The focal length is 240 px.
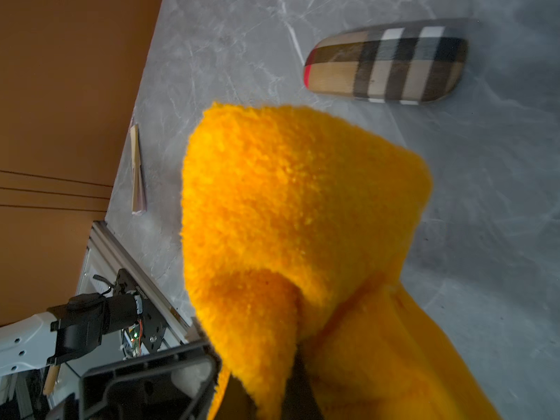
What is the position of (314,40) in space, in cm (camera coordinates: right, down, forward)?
(4.6, -21.6, 31.9)

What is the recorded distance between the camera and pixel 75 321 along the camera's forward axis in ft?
1.189

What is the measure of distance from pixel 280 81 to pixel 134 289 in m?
0.485

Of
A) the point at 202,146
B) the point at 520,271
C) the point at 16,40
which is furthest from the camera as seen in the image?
the point at 16,40

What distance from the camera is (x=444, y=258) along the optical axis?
230 mm

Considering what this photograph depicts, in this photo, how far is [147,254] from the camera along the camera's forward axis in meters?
0.495

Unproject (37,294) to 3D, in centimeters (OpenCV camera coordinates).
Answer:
(-66.1, 21.5, 61.7)

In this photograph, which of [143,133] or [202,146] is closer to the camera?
[202,146]

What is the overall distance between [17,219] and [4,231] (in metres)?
0.034

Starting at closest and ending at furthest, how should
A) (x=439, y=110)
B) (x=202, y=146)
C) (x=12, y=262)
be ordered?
(x=202, y=146) → (x=439, y=110) → (x=12, y=262)

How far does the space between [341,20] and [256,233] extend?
0.344m

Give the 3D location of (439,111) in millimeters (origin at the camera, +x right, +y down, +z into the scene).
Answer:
(158, -92, 239)

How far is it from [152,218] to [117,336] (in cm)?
27.7

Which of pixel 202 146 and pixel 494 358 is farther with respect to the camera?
pixel 494 358

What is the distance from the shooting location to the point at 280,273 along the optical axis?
0.066 metres

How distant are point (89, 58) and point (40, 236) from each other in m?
0.427

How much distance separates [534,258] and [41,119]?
817 mm

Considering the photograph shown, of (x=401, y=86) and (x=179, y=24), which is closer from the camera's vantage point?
(x=401, y=86)

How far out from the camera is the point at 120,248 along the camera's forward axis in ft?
1.853

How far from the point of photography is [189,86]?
460 millimetres

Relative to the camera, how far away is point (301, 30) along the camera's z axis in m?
0.330

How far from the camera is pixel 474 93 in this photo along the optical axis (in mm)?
226

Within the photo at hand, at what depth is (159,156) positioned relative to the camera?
1.635 ft
